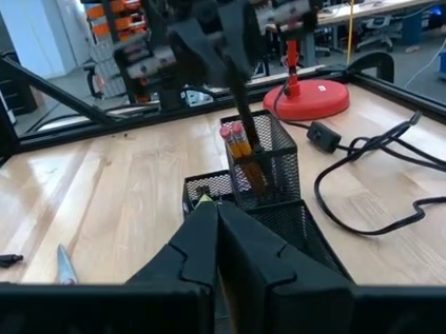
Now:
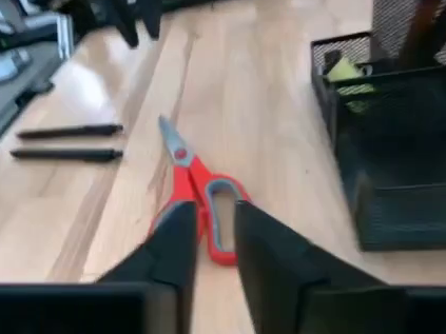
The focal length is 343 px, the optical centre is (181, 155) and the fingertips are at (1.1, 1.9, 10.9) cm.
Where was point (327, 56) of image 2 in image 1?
[198, 190]
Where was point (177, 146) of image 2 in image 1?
[67, 276]
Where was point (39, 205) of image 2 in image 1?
out of view
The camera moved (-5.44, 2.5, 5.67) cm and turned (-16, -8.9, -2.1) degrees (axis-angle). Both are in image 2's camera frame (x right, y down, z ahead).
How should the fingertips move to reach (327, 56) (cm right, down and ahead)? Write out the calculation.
Same point in image 1: (198, 190)
Lens distortion: small
Corrected for the turn = (198, 190) rotated by (16, 8.9, 2.1) degrees = (254, 95)
Shift in x = 254 − 327 = -73 px
Pixels from centre = 254 − 181 = 73 px
Depth = (focal length × move right − pixels from centre × move ahead) / shift = (343 × (-5.44) − 73 × 5.67) / (-73) = (-1865.92 − 413.91) / (-73) = -2279.83 / (-73) = 31.2 cm
Right of the camera ≈ 13.4 cm
Down from the camera ≈ -9.1 cm
From the fingertips = (right, down, depth) − fingertips = (13.4, -9.1, 31.2) − (1.1, 1.9, 10.9) = (12.3, -11.0, 20.3) cm
Between the fingers? no
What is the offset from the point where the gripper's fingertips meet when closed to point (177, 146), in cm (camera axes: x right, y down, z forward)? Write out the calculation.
Same point in image 1: (67, 276)
Lens distortion: small
Corrected for the turn = (67, 276) rotated by (16, 8.9, 2.1) degrees = (126, 170)
Shift in x = 126 − 177 = -51 px
Pixels from centre = 126 − 181 = -55 px
Depth = (focal length × move right − pixels from centre × move ahead) / shift = (343 × (-5.44) − (-55) × 5.67) / (-51) = (-1865.92 − (-311.85)) / (-51) = -1554.07 / (-51) = 30.5 cm
Right of the camera = (x − centre x) × depth / focal length = (177 − 181) × 30.5 / 343 = -0.4 cm
Down from the camera = (y − centre y) × depth / focal length = (146 − 155) × 30.5 / 343 = -0.8 cm
From the fingertips = (right, down, depth) − fingertips = (-0.4, -0.8, 30.5) − (1.1, 1.9, 10.9) = (-1.5, -2.7, 19.6) cm
Between the fingers? no
